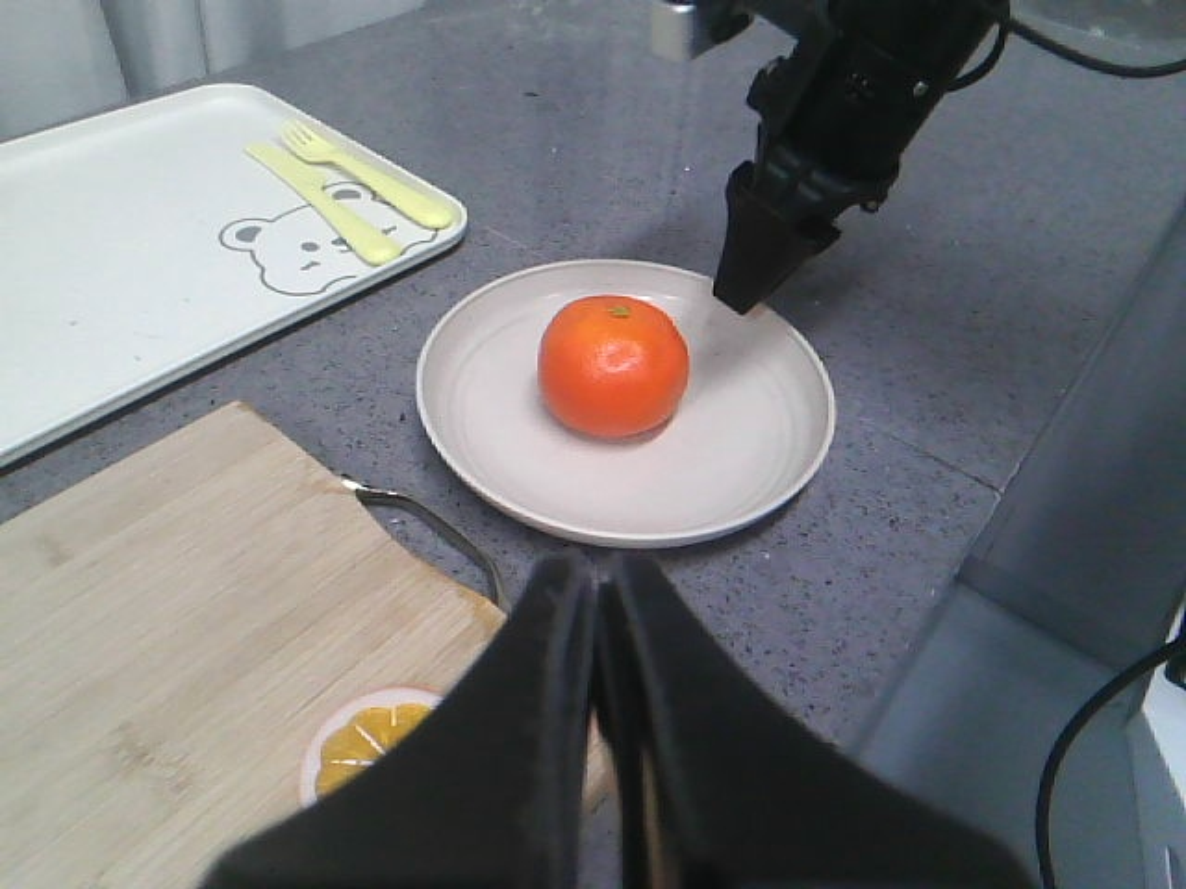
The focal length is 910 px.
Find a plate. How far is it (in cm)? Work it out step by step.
Pixel: (747, 436)
Endpoints: (417, 403), (834, 403)
Size in the image = 834 − 417 = 417 px
Physical size ≈ 19.4 cm
Distance from the camera = focal length × physical size / size in the image = 910 × 19.4 / 417 = 42.3 cm
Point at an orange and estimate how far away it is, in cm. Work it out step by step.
Pixel: (612, 369)
Endpoints: (538, 366), (688, 366)
Size in the image = 688 − 538 = 150 px
Physical size ≈ 7.0 cm
Distance from the camera = focal length × physical size / size in the image = 910 × 7.0 / 150 = 42.5 cm
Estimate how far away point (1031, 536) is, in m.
1.298
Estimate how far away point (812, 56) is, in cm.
37.3
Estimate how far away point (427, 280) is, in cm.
52.6
